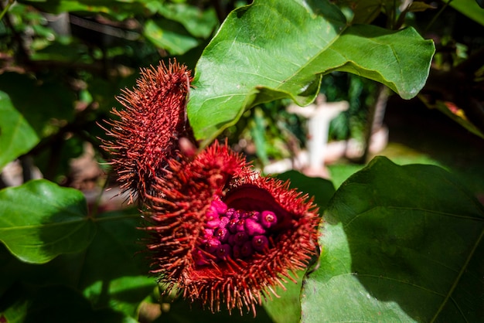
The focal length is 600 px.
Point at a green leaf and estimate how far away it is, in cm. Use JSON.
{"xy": [399, 249], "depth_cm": 18.4}
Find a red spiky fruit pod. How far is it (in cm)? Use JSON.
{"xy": [227, 230], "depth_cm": 18.3}
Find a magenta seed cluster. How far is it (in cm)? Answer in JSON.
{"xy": [233, 233], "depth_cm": 18.2}
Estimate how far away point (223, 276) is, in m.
0.171
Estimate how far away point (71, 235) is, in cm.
21.7
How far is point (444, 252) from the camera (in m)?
0.189
